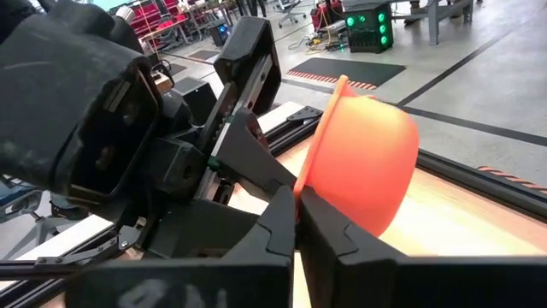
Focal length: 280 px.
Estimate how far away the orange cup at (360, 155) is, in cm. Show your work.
Real span ≈ 4.2 cm
Edges: (315, 134), (410, 179)
Apparent span = sqrt((410 - 315)^2 + (179 - 134)^2) = 105 px
Distance = focal length * real span / apparent span = 280 * 4.2 / 105 = 11.2 cm
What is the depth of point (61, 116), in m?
0.089
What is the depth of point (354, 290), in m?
0.053
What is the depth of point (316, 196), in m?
0.099
